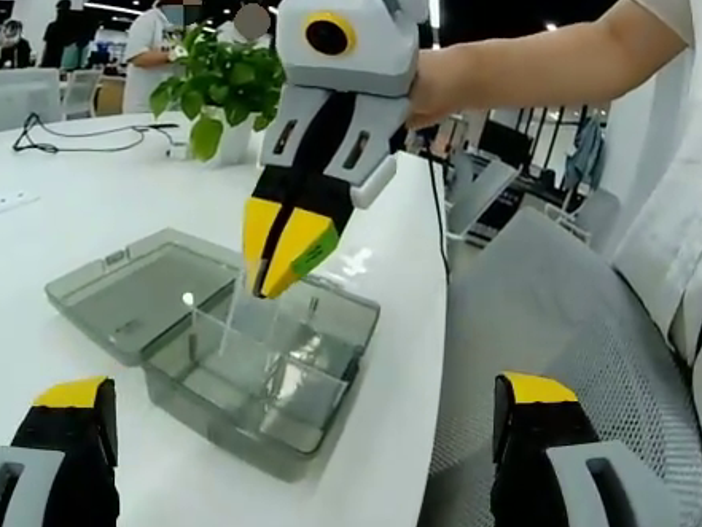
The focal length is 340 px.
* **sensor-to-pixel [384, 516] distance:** 16.4 centimeters
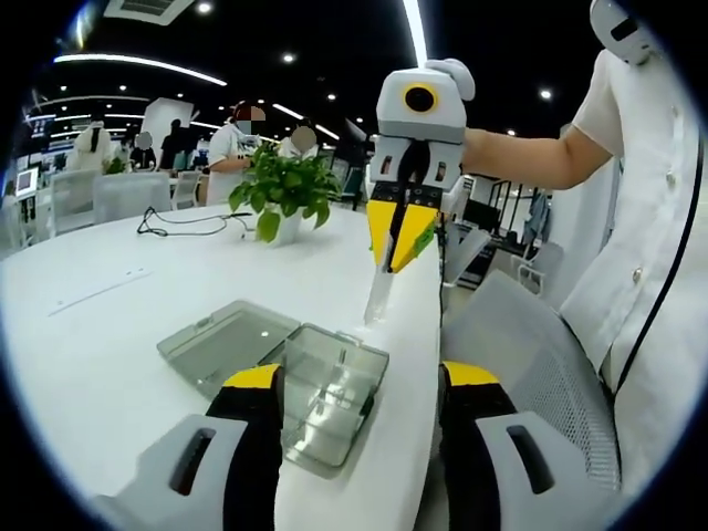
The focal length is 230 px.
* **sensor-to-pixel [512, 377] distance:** 20.5 centimeters
